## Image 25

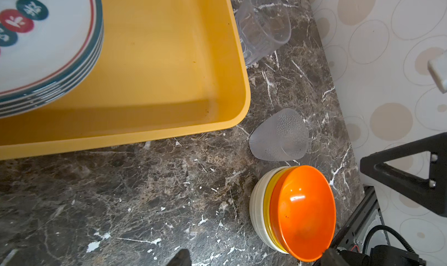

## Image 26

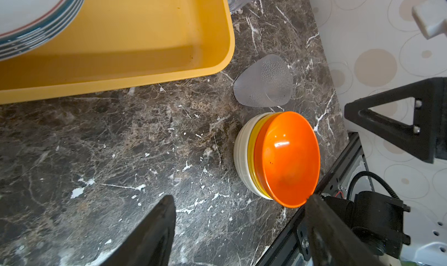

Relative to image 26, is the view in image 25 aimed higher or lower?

Higher.

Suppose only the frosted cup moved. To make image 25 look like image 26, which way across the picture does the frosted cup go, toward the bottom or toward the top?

Toward the top.

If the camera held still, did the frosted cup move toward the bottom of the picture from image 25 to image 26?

No.

